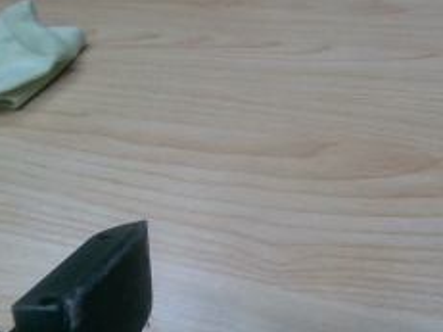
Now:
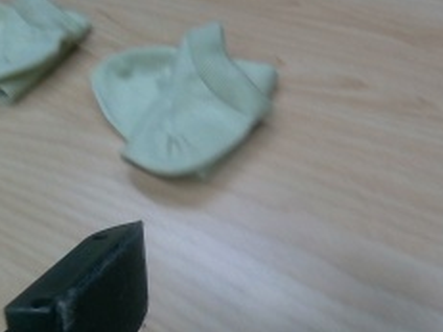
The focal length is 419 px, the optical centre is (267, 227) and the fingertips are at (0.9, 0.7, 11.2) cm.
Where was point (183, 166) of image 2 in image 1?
out of view
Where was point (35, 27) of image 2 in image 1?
out of view
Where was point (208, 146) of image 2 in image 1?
[17, 78]
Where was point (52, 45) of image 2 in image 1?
out of view
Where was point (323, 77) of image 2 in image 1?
[126, 35]
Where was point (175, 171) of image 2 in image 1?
out of view
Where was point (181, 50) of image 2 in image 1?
out of view
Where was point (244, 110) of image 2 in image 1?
[48, 53]
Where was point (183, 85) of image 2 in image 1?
[0, 46]
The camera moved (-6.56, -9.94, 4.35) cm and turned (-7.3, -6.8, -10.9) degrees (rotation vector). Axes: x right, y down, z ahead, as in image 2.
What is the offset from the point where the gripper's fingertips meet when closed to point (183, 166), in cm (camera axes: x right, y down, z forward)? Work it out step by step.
Match in image 1: out of view, so can't triangulate
Depth by eye ≈ 18.2 cm
Right of the camera = (x − centre x) × depth ÷ focal length = (183 − 267) × 18.2 ÷ 419 = -3.6 cm
Down from the camera = (y − centre y) × depth ÷ focal length = (166 − 227) × 18.2 ÷ 419 = -2.6 cm
Offset = (right, down, depth) − fingertips = (-3.6, -2.6, 18.2) − (0.9, 0.7, 11.2) = (-4.5, -3.3, 7.0) cm
Between the fingers? no
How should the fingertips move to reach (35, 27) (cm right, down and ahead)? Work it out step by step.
Match in image 1: out of view, so can't triangulate
Depth by eye ≈ 24.6 cm
Right of the camera ≈ -13.8 cm
Down from the camera ≈ -11.9 cm
Offset = (right, down, depth) − fingertips = (-13.8, -11.9, 24.6) − (0.9, 0.7, 11.2) = (-14.7, -12.6, 13.4) cm
Between the fingers? no
